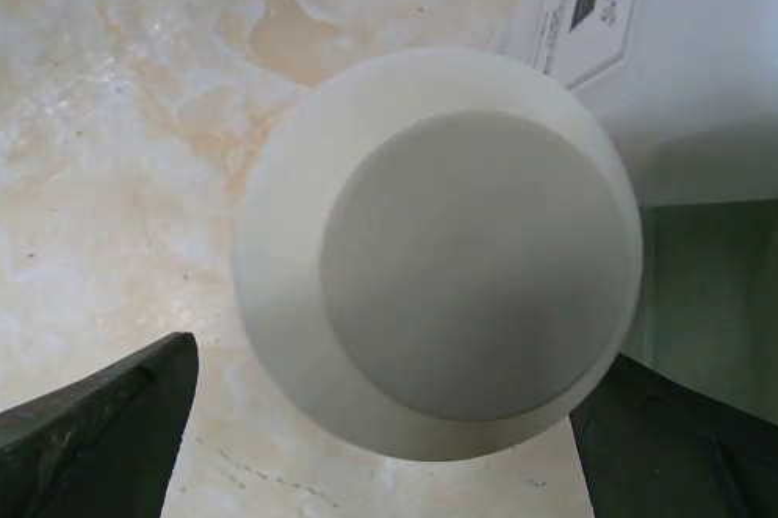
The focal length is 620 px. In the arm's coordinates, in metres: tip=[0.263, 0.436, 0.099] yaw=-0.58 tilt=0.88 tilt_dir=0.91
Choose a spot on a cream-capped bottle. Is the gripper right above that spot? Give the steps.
Cream-capped bottle: at (437, 257)
Spot straight below the gripper: (380, 345)
Error right in the picture: about 0.001 m
Error up in the picture: about 0.021 m
Picture right, in the arm's axes = (cos(yaw), sin(yaw)) = (cos(-0.58), sin(-0.58)) = (0.836, -0.548)
Picture up, in the arm's axes = (-sin(yaw), cos(yaw)) = (0.548, 0.836)
Move = error right * picture right + error up * picture up = 0.001 * (0.836, -0.548) + 0.021 * (0.548, 0.836) = (0.012, 0.017) m
Target = tip + move = (0.263, 0.436) + (0.012, 0.017) = (0.275, 0.453) m
Distance to move = sqrt(0.012^2 + 0.017^2) = 0.021 m
Lined up (within 0.02 m)? 0.021 >= 0.02, so no
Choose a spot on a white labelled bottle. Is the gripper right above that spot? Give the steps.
White labelled bottle: at (739, 22)
Spot straight below the gripper: (380, 345)
Error right in the picture: about 0.044 m
Error up in the picture: about 0.054 m
Picture right, in the arm's axes = (cos(yaw), sin(yaw)) = (cos(-0.58), sin(-0.58)) = (0.836, -0.548)
Picture up, in the arm's axes = (-sin(yaw), cos(yaw)) = (0.548, 0.836)
Move = error right * picture right + error up * picture up = 0.044 * (0.836, -0.548) + 0.054 * (0.548, 0.836) = (0.066, 0.021) m
Target = tip + move = (0.263, 0.436) + (0.066, 0.021) = (0.329, 0.457) m
Distance to move = sqrt(0.066^2 + 0.021^2) = 0.069 m
Lined up (within 0.02 m)? 0.069 >= 0.02, so no
